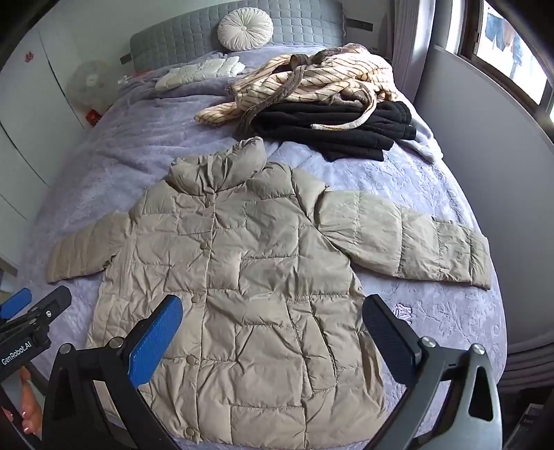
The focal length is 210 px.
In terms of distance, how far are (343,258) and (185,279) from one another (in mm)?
322

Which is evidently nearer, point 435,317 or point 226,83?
point 435,317

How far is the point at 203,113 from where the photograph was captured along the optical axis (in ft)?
2.029

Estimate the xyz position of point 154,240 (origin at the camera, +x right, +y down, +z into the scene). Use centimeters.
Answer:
(-28.8, 0.9, 45.9)

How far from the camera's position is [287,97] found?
1.654 feet

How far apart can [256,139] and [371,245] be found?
0.371m

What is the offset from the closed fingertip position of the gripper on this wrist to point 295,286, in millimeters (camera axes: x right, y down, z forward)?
(39, 56, 258)

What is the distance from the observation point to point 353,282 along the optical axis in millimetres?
381

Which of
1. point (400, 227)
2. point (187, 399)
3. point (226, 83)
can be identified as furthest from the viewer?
point (226, 83)

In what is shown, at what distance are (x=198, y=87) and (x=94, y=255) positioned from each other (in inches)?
35.24

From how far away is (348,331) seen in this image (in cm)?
33.8

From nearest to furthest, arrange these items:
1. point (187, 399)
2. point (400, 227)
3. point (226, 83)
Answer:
1. point (187, 399)
2. point (400, 227)
3. point (226, 83)

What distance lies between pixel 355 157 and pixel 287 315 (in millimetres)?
419

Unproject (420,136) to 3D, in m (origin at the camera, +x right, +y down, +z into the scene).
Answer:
(0.493, -0.336, 0.533)

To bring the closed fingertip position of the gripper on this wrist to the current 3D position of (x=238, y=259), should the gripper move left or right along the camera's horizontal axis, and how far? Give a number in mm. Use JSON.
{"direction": "left", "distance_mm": 73}

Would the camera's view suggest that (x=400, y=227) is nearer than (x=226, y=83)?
Yes

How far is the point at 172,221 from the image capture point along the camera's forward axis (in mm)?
483

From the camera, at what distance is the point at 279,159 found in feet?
1.638

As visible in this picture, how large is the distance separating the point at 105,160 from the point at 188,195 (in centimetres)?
57.1

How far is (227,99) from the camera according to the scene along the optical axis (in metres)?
0.776

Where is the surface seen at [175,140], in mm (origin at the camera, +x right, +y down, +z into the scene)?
(-342, -332, 627)

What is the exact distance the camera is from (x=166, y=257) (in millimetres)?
435

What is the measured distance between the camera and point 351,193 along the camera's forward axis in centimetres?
44.8

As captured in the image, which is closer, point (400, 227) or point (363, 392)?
point (363, 392)

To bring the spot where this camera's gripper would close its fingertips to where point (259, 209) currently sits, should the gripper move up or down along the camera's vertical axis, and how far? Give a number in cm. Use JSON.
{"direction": "up", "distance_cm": 9.6}

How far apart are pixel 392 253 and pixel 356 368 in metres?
0.240

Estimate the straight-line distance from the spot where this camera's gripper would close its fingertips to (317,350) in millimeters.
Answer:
255
